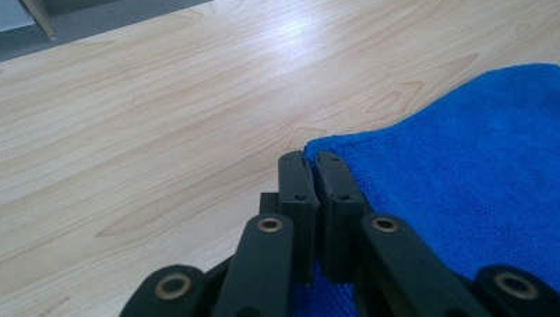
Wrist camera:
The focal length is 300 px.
Looking at this photo, what's the depth of point (305, 211), in inches? Reply in plain English.

The camera is 3.2 inches from point (305, 211).

hey which is further back, point (49, 134) or point (25, 17)
Reply in plain English.

I think point (25, 17).

camera to point (374, 48) distance pls
[inches] Reply in plain English.

That's 10.6 inches.

